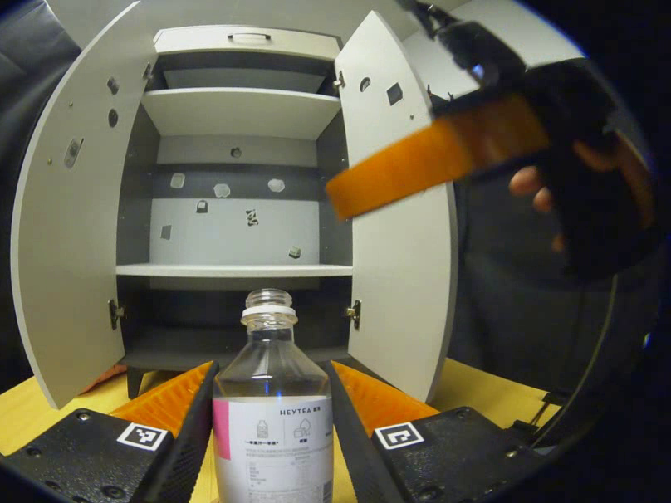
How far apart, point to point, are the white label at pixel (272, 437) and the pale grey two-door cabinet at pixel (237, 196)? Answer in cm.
Approximately 69.5cm
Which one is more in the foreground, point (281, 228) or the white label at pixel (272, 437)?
The white label at pixel (272, 437)
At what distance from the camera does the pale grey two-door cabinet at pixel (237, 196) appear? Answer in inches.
Approximately 26.7in
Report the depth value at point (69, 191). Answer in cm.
Approximately 21.1cm
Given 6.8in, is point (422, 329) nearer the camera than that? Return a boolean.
False
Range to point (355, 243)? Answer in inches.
Approximately 19.1in
